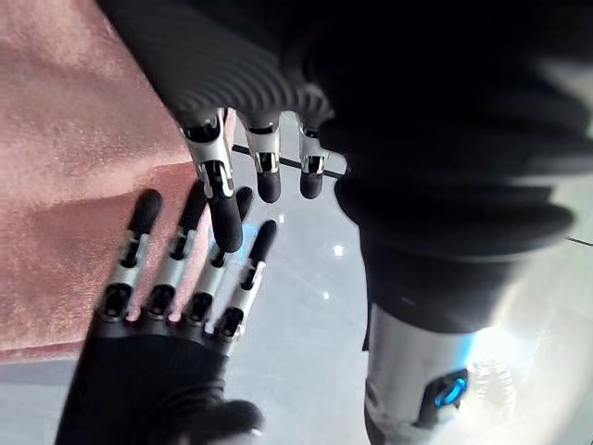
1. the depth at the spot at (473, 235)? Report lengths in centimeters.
5.4 cm
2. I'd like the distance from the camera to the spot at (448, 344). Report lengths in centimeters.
6.9 cm
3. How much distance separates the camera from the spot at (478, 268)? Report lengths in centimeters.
5.9 cm
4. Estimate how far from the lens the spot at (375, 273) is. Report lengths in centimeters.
7.2 cm
